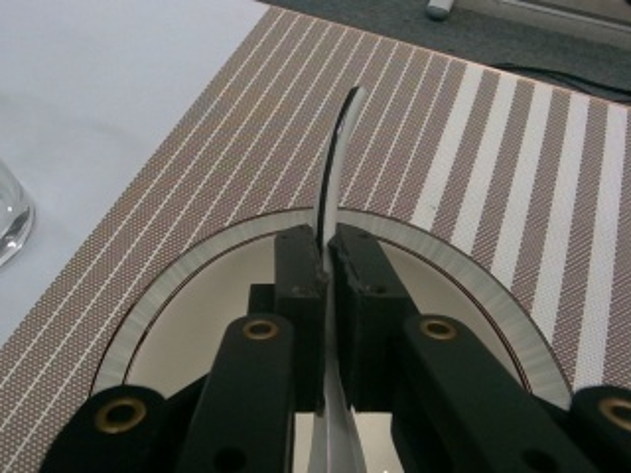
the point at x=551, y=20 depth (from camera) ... 1.40 metres
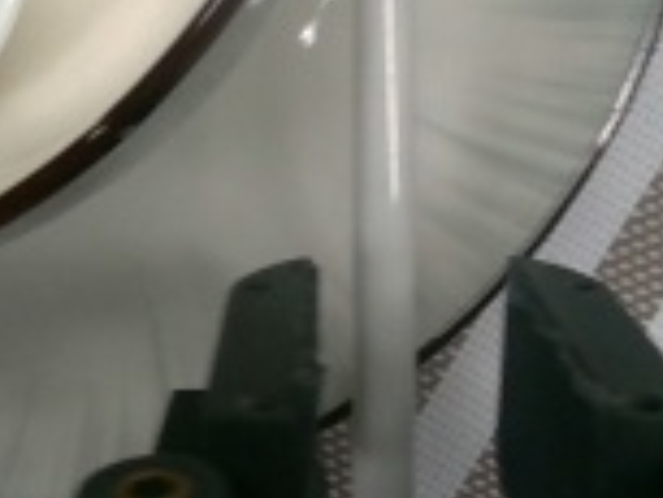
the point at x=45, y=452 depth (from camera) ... 0.12 metres
